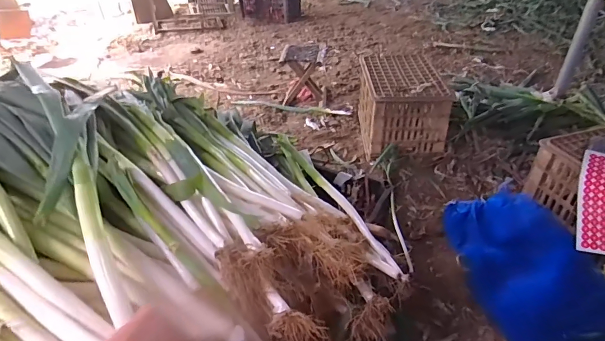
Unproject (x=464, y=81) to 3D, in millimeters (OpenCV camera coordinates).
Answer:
(1008, -553, 2269)

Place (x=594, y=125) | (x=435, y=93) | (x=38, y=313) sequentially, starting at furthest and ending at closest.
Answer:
(x=594, y=125) > (x=435, y=93) > (x=38, y=313)

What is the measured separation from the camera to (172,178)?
76.3 centimetres

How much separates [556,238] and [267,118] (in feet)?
4.42

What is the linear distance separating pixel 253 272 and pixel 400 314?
529mm

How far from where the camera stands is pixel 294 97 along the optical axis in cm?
210.0

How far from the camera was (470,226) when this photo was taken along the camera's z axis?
4.059 ft

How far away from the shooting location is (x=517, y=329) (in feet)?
3.29

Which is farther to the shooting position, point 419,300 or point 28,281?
point 419,300

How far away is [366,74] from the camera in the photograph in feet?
5.49

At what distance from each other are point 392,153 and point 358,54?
1.27 m

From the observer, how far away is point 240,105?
2.13 metres

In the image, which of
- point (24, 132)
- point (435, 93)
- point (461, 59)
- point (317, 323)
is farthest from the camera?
point (461, 59)

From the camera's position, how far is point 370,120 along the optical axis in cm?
156.3

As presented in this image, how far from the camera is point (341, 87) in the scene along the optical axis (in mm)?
2246

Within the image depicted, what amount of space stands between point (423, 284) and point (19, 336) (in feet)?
3.11

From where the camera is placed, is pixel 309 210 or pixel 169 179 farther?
pixel 309 210

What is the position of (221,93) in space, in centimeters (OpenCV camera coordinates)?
(-46.5, -45.3, 225.9)

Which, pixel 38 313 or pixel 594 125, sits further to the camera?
pixel 594 125

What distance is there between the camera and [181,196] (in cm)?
72.7

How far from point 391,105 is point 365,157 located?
28.5 centimetres

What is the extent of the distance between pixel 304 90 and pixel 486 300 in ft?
4.67

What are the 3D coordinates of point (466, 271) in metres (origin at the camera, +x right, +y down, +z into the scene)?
(0.501, 0.306, 1.138)
